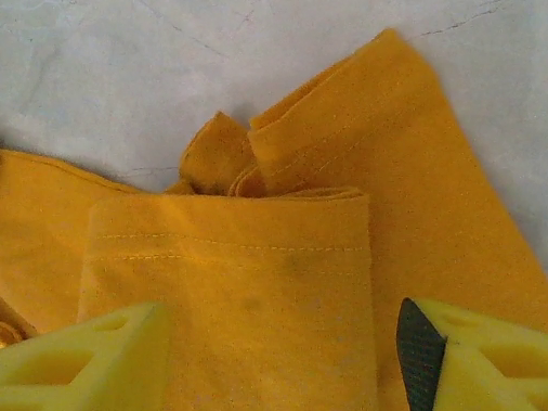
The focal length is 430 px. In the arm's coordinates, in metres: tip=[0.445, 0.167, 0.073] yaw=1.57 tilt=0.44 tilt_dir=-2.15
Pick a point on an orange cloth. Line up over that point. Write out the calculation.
Orange cloth: pixel (285, 273)
Where the gripper would land: (321, 265)
Gap right in the picture ≈ -0.009 m
Gap up in the picture ≈ -0.003 m
Picture right, in the arm's axes = (cos(yaw), sin(yaw)) = (cos(1.57), sin(1.57)) = (0.001, 1.000)
Picture up, in the arm's axes = (-sin(yaw), cos(yaw)) = (-1.000, 0.001)
Move = gap right * picture right + gap up * picture up = -0.009 * (0.001, 1.000) + (-0.003) * (-1.000, 0.001) = (0.003, -0.009) m
Goal = tip + move = (0.445, 0.167) + (0.003, -0.009) = (0.448, 0.158) m
Length of the move = sqrt(0.003^2 + (-0.009)^2) = 0.009 m
Lined up before the move (within 0.02 m)? 0.009 < 0.02, so yes
